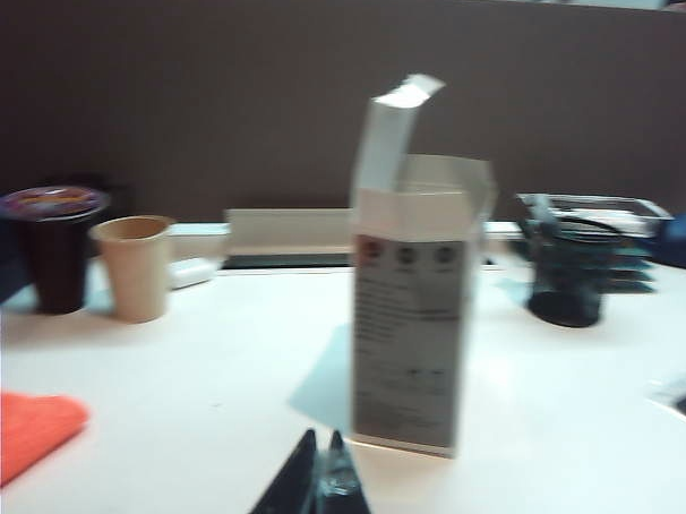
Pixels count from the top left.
Along the tool axis, the orange cloth at <39, 423> sits beyond the tool tip by 18.4 cm.
Measured sideways from the fingers, the position of the orange cloth at <39, 423> is 22.3 cm left.
